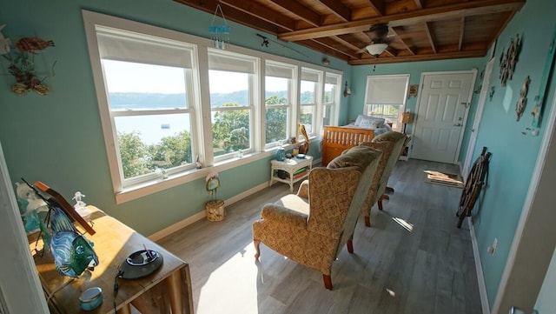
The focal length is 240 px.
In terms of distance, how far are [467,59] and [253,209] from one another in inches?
216

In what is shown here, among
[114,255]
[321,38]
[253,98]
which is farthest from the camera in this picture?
[321,38]

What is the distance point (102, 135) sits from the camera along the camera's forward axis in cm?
195

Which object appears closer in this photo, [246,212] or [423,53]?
[246,212]

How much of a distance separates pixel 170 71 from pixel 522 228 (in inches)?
118

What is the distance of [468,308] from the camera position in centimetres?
173

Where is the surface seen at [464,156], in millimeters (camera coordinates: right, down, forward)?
(3810, -18, 4832)

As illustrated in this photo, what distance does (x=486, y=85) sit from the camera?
390cm

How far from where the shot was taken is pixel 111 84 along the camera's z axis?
6.63ft

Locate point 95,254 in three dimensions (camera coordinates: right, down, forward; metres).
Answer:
(-0.94, 0.50, 1.22)

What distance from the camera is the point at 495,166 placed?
2.19 m

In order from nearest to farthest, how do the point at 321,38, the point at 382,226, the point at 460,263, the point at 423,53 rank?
the point at 460,263, the point at 382,226, the point at 321,38, the point at 423,53

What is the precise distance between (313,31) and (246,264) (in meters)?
3.00

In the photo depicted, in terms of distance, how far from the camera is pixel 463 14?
249 cm

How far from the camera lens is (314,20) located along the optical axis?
9.98ft

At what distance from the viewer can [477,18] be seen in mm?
3199

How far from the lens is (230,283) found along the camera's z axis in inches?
75.2

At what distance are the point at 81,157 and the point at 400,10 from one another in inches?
135

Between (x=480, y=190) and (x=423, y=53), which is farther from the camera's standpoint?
(x=423, y=53)

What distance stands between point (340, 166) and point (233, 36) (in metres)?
2.22

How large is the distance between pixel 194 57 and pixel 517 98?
2969 mm

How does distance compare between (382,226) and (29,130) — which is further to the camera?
(382,226)

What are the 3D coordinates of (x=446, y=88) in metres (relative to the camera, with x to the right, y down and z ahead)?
(3.77, -1.54, 5.30)
